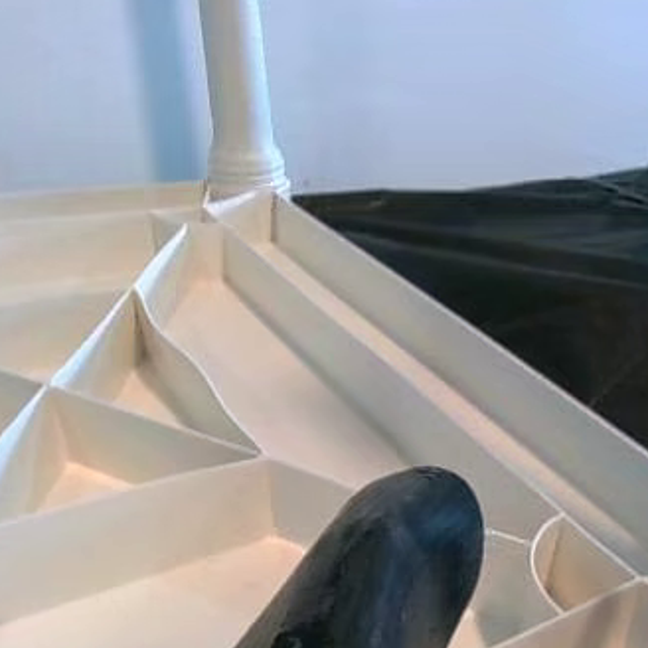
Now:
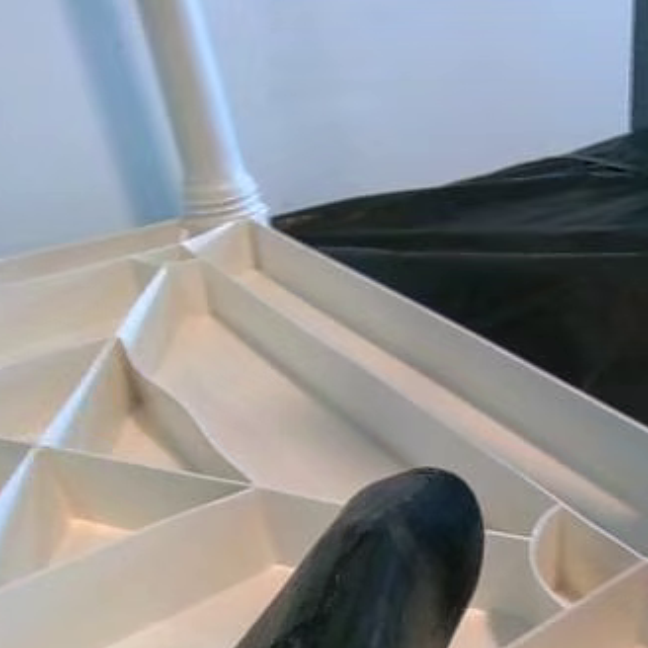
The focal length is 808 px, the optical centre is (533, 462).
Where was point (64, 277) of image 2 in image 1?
[82, 222]
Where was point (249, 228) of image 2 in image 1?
[272, 201]
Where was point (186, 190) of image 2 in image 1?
[214, 154]
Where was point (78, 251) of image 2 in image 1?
[98, 199]
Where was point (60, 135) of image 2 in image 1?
[94, 81]
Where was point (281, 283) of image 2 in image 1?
[299, 261]
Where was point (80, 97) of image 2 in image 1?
[120, 47]
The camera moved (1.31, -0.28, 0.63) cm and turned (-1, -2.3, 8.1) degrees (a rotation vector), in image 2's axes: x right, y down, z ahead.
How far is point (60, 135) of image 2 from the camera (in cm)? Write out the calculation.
In image 1: (94, 81)
Lens distortion: too large to triangulate
Depth by eye ≈ 57.5 cm
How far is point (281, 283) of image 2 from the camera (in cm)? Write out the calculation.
In image 1: (299, 261)
Lens distortion: small
Corrected for the turn = (299, 261) rotated by (1, 2.3, -8.1) degrees = (306, 281)
Parallax in x = 306 - 281 = 25 px
Pixels from centre = 306 - 533 = -227 px
Depth = (focal length · move right - pixels from centre · move ahead) / parallax = (808 · 1.31 - (-227) · 0.63) / 25 = (1058.48 - (-143.01)) / 25 = 1201.49 / 25 = 48.1 cm
